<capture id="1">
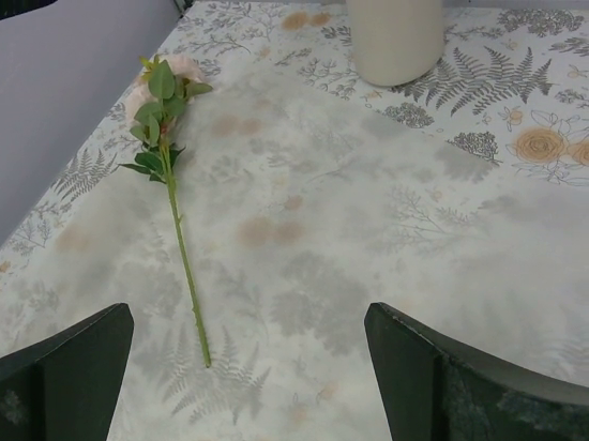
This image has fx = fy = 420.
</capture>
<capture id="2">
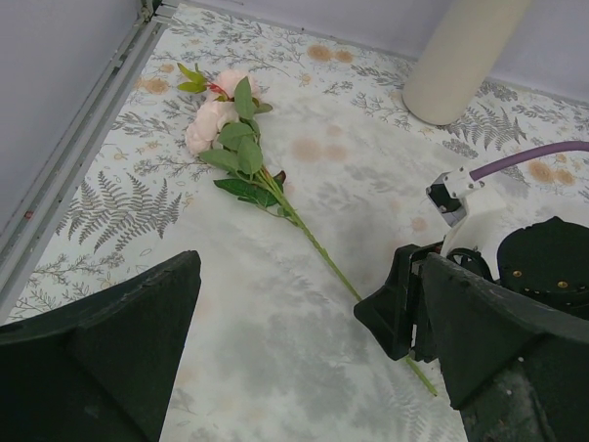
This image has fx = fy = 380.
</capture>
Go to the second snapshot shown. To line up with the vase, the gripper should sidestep right.
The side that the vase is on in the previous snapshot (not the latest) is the right.
